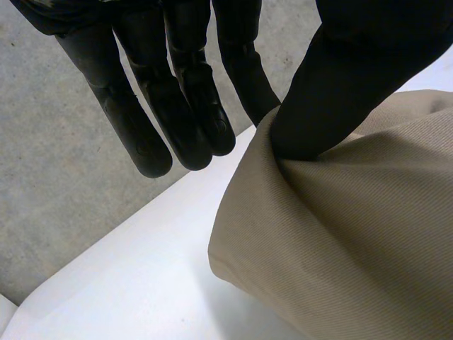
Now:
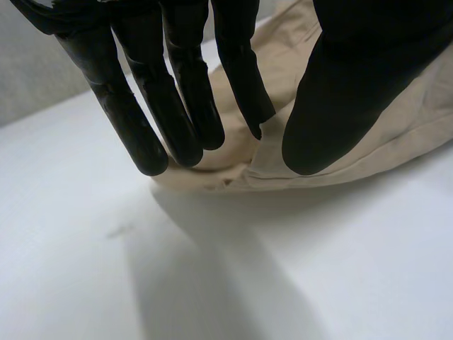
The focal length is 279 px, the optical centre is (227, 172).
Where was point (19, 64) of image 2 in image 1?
[50, 210]
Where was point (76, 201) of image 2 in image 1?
out of view
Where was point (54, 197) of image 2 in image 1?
out of view
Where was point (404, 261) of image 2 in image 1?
out of view
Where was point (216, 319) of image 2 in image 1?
out of view
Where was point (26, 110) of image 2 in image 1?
[64, 259]
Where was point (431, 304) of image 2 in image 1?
out of view
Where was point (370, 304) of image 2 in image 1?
out of view
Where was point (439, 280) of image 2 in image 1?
out of view
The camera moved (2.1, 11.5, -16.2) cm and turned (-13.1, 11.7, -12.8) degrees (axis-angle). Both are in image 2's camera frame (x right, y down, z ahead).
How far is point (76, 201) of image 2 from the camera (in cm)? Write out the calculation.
Same point in image 1: out of view, so can't triangulate
Depth by eye ≈ 32.5 cm
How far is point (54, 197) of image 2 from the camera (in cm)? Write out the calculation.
Same point in image 1: out of view, so can't triangulate
Depth by eye ≈ 34.5 cm
